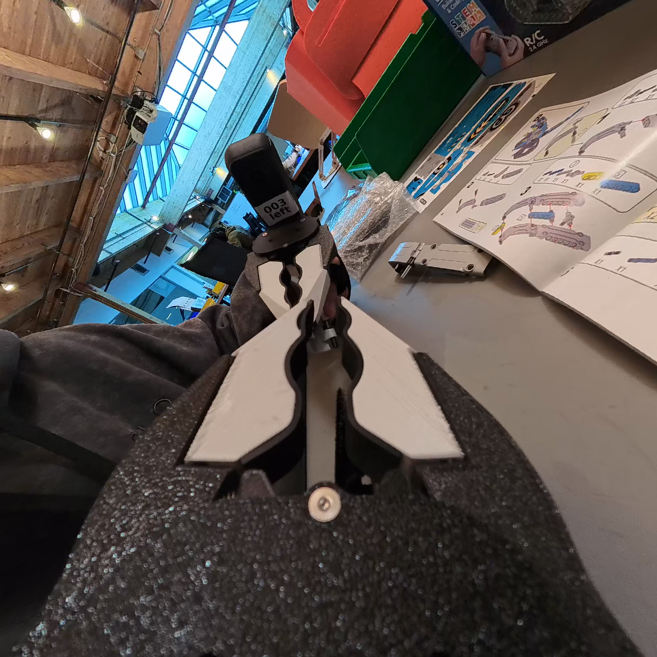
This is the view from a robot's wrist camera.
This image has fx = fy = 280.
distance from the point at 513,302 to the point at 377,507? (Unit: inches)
7.0 in
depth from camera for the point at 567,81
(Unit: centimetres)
24.9 cm
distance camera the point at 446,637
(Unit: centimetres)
3.8 cm
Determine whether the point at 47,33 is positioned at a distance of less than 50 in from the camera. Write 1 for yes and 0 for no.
0
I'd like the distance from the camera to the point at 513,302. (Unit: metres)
0.180 m
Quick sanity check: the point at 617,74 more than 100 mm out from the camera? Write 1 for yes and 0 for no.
1
